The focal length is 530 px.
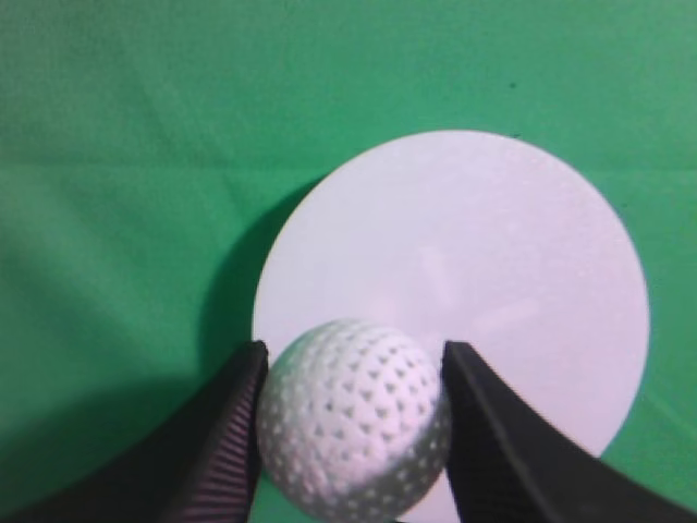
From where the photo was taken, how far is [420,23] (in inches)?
6.74

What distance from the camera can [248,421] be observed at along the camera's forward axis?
0.308 feet

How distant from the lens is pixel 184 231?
0.589ft

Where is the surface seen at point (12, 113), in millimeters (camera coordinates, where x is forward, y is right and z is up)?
(183, -114, 44)

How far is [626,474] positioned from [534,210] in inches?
3.52

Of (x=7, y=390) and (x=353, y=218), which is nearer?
(x=353, y=218)

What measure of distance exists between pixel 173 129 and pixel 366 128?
2.52 inches

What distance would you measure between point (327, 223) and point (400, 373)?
7.4cm

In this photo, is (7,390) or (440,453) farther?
(7,390)

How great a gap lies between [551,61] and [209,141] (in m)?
0.112

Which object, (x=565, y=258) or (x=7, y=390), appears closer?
(x=565, y=258)

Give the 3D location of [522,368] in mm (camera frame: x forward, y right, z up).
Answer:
(167, 54, -39)

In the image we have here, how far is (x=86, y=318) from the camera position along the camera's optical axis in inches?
7.20

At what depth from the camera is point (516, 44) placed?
0.555 ft

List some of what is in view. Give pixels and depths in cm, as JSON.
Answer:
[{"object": "white plate", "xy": [490, 262], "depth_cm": 16.5}, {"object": "ball", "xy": [355, 417], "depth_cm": 9.0}]

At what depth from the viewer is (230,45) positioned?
17.6 centimetres

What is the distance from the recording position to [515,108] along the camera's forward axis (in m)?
0.170

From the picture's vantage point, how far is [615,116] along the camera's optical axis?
0.167 m
